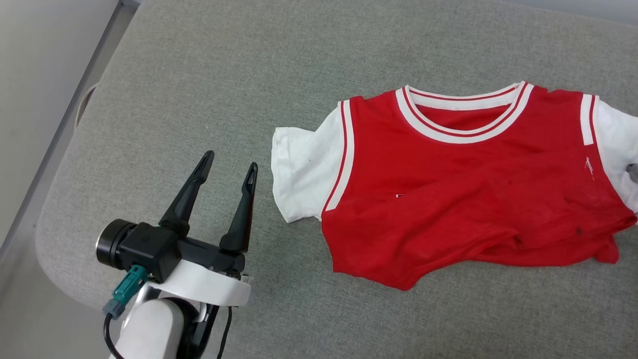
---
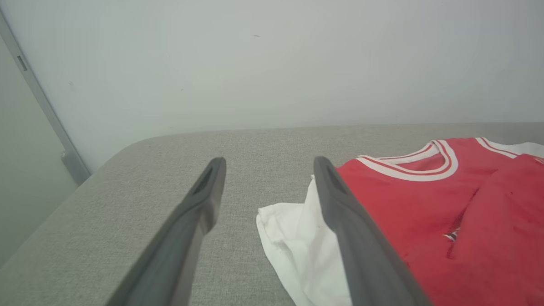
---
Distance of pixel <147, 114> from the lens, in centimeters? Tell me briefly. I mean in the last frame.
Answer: About 62.2cm.
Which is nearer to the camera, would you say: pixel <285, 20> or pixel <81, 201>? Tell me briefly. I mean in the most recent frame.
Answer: Pixel <81, 201> is in front.
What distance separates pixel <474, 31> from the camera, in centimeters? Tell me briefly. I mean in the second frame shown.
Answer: Maybe 47.8cm.
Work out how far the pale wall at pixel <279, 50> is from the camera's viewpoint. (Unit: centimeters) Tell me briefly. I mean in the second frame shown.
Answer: It's 51.9cm away.
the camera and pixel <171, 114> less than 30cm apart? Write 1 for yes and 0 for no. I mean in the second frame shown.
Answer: 0
